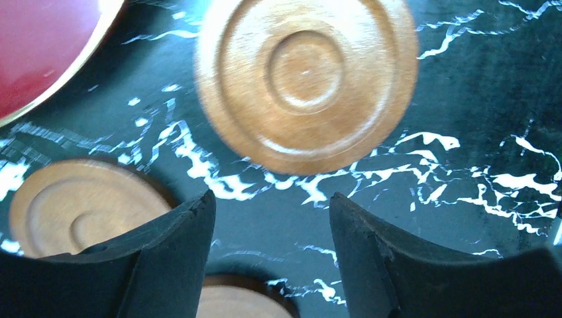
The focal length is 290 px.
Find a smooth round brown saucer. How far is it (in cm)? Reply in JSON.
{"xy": [307, 62], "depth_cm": 14.5}
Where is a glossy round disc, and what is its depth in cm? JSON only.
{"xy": [53, 32], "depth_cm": 14.4}
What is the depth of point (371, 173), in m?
0.17
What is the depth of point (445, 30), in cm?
14.3
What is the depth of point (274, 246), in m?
0.19
